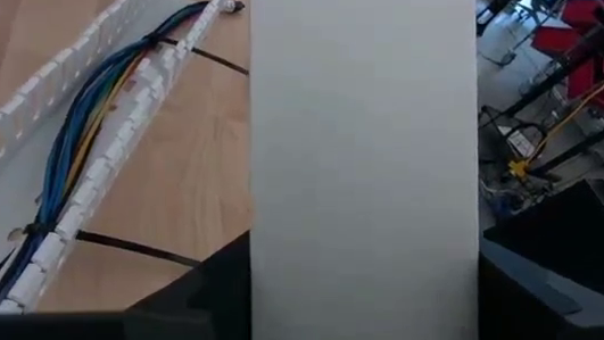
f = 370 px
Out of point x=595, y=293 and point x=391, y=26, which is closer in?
point x=595, y=293
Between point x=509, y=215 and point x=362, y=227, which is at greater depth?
point x=509, y=215
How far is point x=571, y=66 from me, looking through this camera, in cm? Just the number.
227
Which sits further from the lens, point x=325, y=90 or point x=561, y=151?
point x=561, y=151
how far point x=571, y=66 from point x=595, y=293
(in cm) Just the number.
287
